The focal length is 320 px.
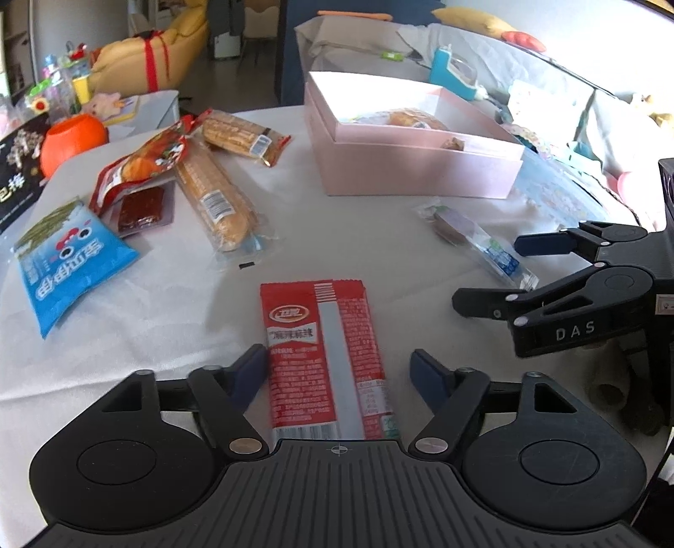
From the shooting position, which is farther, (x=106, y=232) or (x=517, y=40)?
(x=517, y=40)

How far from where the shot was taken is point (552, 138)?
0.821 m

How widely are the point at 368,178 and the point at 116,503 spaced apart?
0.876 feet

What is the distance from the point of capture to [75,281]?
160 mm

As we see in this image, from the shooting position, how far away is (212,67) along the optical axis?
2.659 m

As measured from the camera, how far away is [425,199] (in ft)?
0.923

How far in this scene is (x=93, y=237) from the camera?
0.186 meters

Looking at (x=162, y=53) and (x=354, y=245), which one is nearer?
(x=354, y=245)

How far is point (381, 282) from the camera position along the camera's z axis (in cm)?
20.8

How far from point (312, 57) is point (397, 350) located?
5.633 feet

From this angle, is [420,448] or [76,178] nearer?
[420,448]

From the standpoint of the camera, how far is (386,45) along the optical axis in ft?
4.424

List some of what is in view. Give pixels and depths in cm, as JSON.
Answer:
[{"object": "long biscuit pack", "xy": [212, 198], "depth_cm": 20.5}, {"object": "flat red foil snack packet", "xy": [324, 350], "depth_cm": 16.0}, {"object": "blue bag", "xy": [67, 266], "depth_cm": 16.5}, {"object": "tabletop", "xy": [168, 304], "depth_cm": 17.7}]

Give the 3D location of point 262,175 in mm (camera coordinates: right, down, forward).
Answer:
(-71, -98, 281)

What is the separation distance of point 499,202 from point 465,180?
0.187ft

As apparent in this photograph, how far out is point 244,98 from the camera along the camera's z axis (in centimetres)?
192.9

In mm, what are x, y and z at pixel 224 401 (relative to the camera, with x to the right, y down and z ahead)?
(-31, 33, 77)

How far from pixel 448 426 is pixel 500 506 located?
2.8 centimetres
